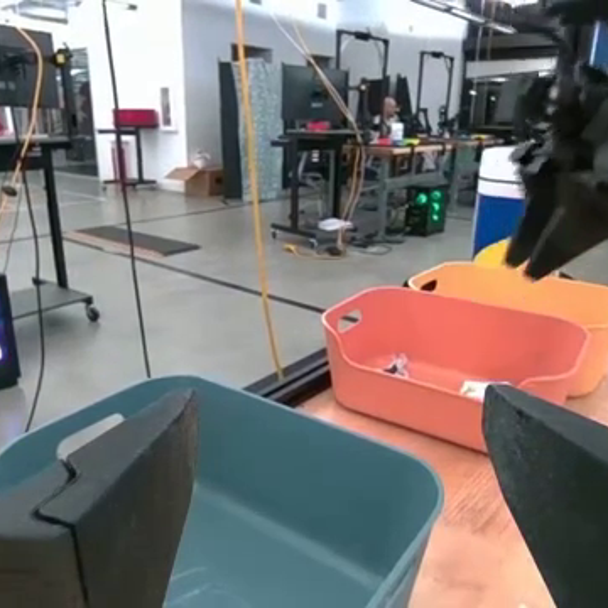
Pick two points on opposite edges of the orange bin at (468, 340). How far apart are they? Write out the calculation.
Actual size: about 19.2 cm
Edges: (329, 348), (568, 393)
Size in pixels = sqrt((568 - 329)^2 + (393 - 348)^2) = 243 px
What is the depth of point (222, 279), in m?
3.04
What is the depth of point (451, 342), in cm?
53.8
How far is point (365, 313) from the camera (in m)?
0.55
